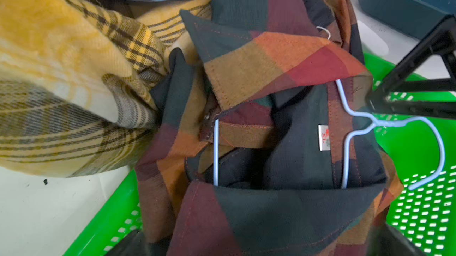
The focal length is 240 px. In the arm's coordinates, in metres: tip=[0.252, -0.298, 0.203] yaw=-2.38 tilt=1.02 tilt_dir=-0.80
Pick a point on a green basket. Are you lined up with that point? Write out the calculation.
Green basket: at (437, 213)
Spot straight below the gripper: (264, 246)
Error right in the image ≈ 0.154 m
Error up in the image ≈ 0.028 m
Image right, in the arm's axes = (cos(yaw), sin(yaw)) = (cos(-2.38), sin(-2.38)) = (-0.724, -0.690)
Image up, in the arm's axes = (-sin(yaw), cos(yaw)) = (0.690, -0.724)
Move = error right × image right + error up × image up = 0.154 × (-0.724, -0.690) + 0.028 × (0.690, -0.724) = (-0.092, -0.127) m
New position = tip + move = (0.252, -0.298) + (-0.092, -0.127) = (0.160, -0.425) m
Distance to move = √((-0.092)² + (-0.127)²) = 0.157 m
Lined up (within 0.02 m)? 0.157 ≥ 0.02, so no
